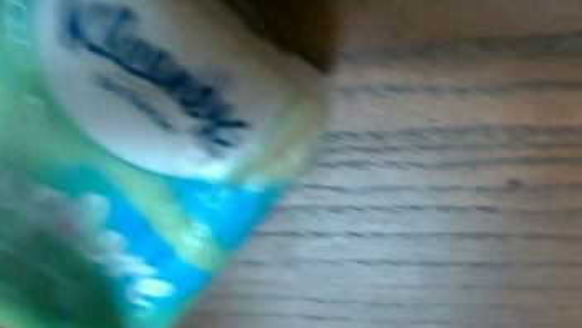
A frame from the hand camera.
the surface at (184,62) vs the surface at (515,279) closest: surface at (184,62)
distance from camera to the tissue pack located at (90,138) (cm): 9
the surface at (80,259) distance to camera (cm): 10
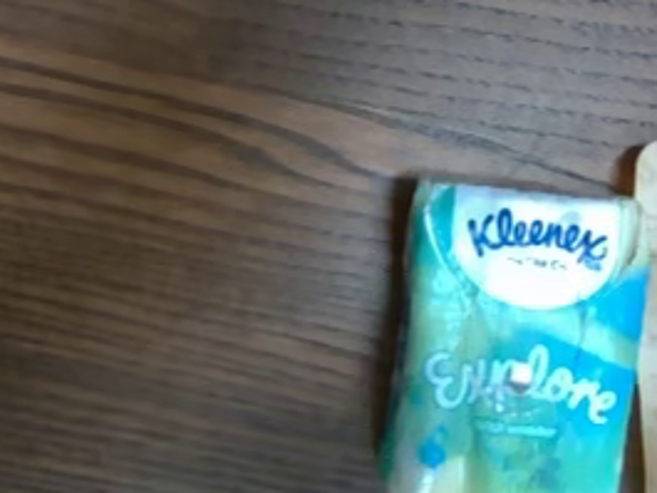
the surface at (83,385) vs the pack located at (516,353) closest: pack located at (516,353)
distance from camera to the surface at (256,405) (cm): 20
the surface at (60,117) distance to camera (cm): 19
